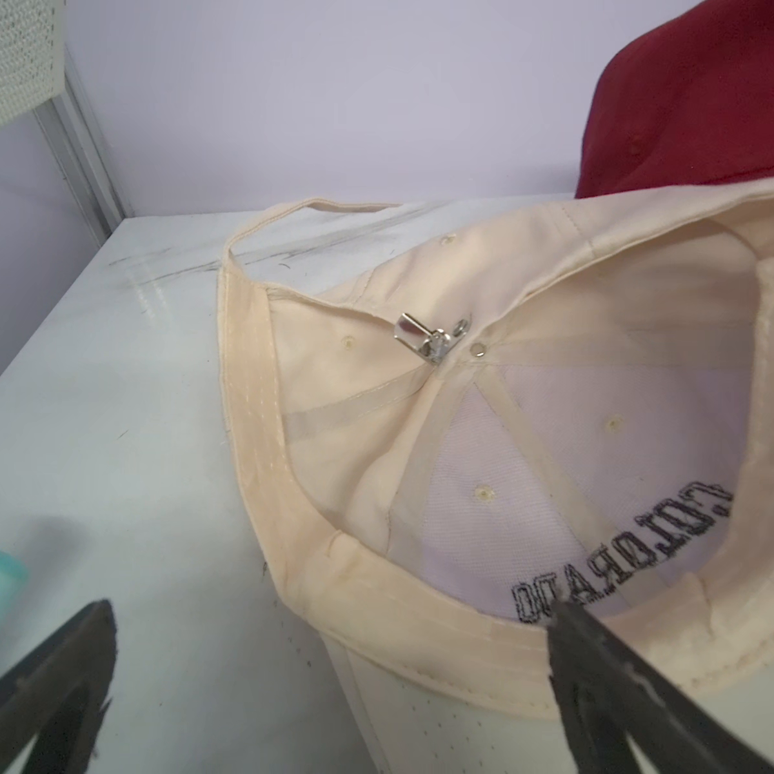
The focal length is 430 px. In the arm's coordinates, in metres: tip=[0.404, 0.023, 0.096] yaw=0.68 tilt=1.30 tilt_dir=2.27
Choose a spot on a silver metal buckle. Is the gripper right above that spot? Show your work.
Silver metal buckle: at (430, 342)
Spot straight below the gripper: (357, 712)
Gap right in the image: about 0.038 m
Gap up in the image: about 0.103 m
Image right, in the arm's axes = (cos(yaw), sin(yaw)) = (cos(0.68), sin(0.68)) = (0.778, 0.629)
Image up, in the arm's axes = (-sin(yaw), cos(yaw)) = (-0.629, 0.778)
Move = gap right * image right + gap up * image up = 0.038 * (0.778, 0.629) + 0.103 * (-0.629, 0.778) = (-0.035, 0.104) m
Target = tip + move = (0.404, 0.023) + (-0.035, 0.104) = (0.369, 0.127) m
Distance to move = sqrt((-0.035)^2 + 0.104^2) = 0.110 m
Lined up (within 0.02 m)? 0.110 >= 0.02, so no
